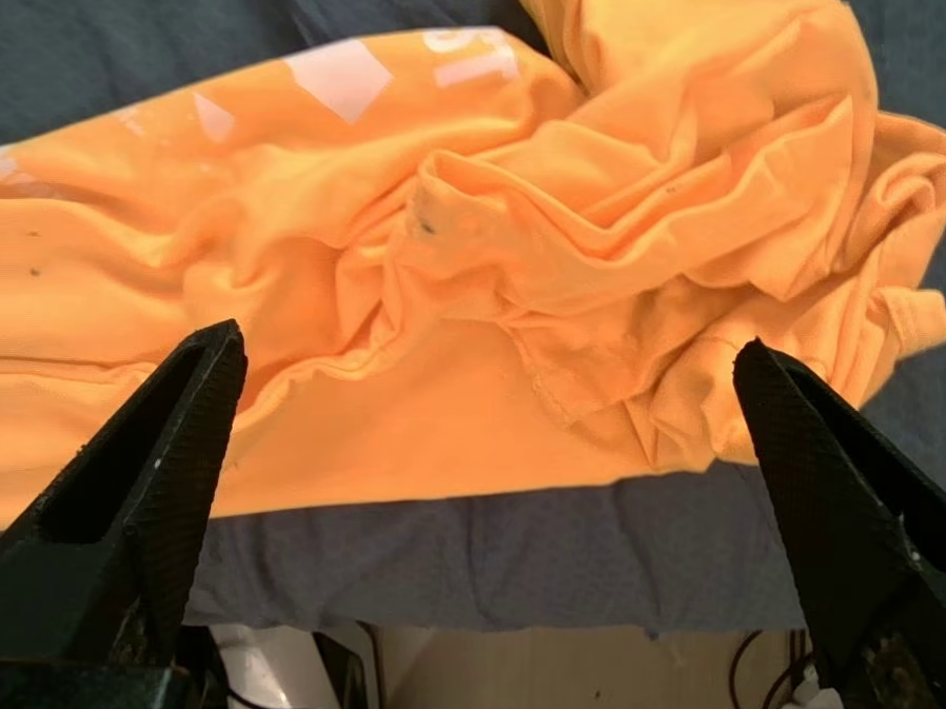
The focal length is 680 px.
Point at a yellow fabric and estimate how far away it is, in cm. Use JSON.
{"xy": [497, 232], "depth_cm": 18.8}
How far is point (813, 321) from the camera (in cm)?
21.2
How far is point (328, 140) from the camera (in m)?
0.226
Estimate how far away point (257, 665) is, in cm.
66.8
